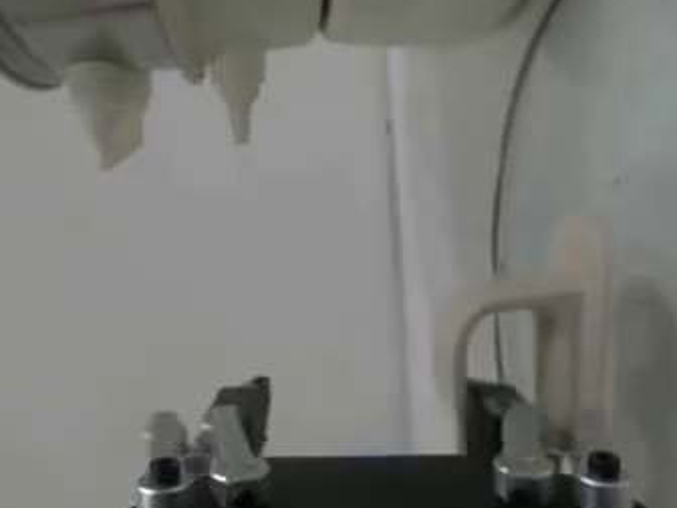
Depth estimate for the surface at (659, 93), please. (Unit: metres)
0.189 m
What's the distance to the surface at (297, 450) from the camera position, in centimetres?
68.3 cm
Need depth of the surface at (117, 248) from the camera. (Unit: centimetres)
62.9 cm
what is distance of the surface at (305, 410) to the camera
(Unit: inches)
26.7 in
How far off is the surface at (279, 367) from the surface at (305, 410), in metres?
0.052 m
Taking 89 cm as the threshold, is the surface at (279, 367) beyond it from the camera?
no
